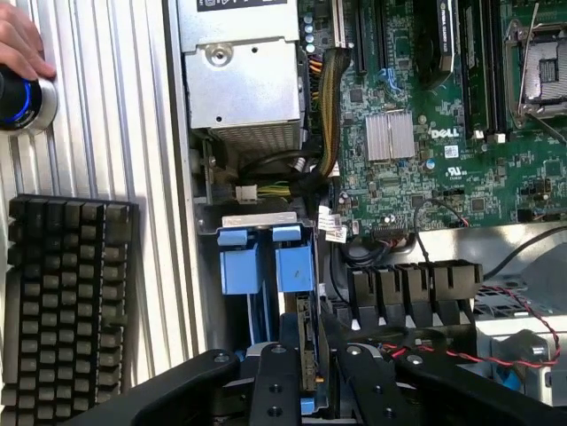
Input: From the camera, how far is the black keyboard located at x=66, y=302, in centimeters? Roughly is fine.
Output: Maybe 34 centimeters.
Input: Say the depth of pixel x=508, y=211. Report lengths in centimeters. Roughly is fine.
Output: The depth is 34 centimeters.
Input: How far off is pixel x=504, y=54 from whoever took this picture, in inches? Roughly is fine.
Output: Approximately 13 inches.
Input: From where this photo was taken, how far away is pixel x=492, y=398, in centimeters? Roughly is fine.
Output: Approximately 8 centimeters.
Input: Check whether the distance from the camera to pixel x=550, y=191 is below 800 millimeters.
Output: Yep
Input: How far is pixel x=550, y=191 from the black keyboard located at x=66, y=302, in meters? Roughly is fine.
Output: roughly 0.48 meters
